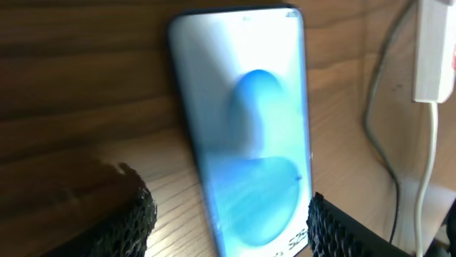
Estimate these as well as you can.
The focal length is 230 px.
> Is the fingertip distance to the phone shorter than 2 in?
No.
